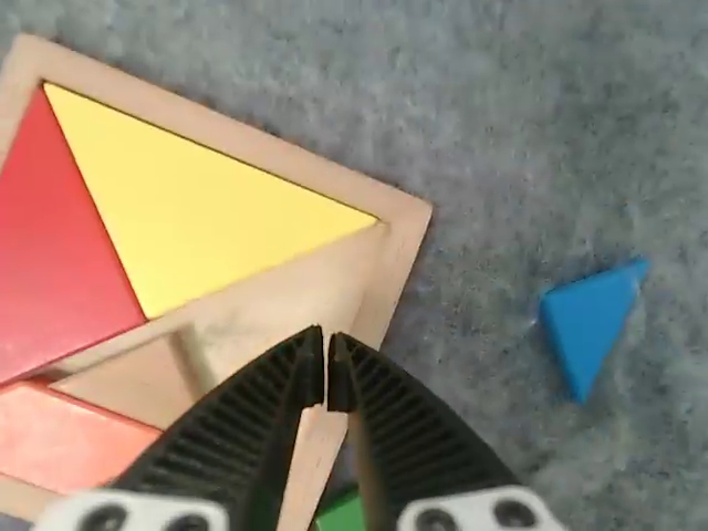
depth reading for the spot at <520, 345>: 16 centimetres
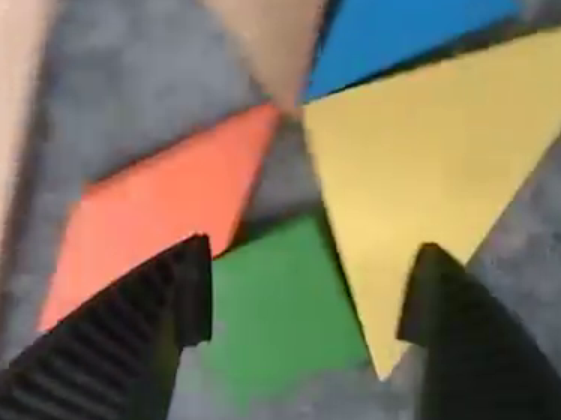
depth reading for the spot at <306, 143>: 15 centimetres
